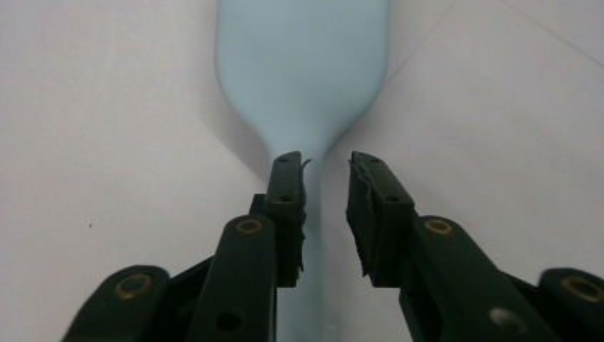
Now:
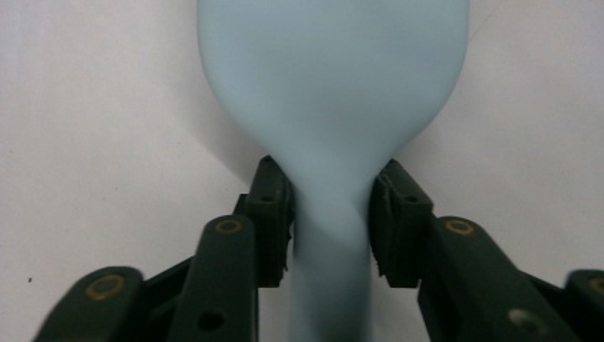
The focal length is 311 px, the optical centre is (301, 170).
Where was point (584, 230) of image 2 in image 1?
[498, 189]
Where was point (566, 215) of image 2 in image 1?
[484, 178]
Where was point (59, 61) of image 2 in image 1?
[118, 75]
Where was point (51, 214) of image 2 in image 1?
[108, 179]
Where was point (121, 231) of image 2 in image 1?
[156, 191]
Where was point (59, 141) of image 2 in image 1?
[115, 129]
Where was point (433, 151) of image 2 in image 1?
[382, 132]
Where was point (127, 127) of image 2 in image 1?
[163, 118]
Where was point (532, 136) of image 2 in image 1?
[456, 120]
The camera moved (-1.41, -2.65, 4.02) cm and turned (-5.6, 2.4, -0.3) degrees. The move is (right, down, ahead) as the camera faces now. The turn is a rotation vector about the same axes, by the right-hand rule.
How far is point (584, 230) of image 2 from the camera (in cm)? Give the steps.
Same point in image 1: (498, 189)
Lens distortion: small
Without the rotation = (498, 189) rotated by (5.6, -2.4, 0.3) degrees = (480, 159)
Parallax in x = 480 - 584 = -104 px
Pixels from centre = 480 - 301 = 179 px
Depth = (focal length * move right - pixels from centre * move ahead) / parallax = (311 * (-1.41) - 179 * 4.02) / (-104) = (-438.51 - 719.58) / (-104) = -1158.09 / (-104) = 11.1 cm
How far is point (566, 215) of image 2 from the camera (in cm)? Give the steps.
Same point in image 1: (484, 178)
Lens distortion: small
Without the rotation = (484, 178) rotated by (5.6, -2.4, 0.3) degrees = (467, 149)
Parallax in x = 467 - 566 = -99 px
Pixels from centre = 467 - 301 = 166 px
Depth = (focal length * move right - pixels from centre * move ahead) / parallax = (311 * (-1.41) - 166 * 4.02) / (-99) = (-438.51 - 667.32) / (-99) = -1105.83 / (-99) = 11.2 cm
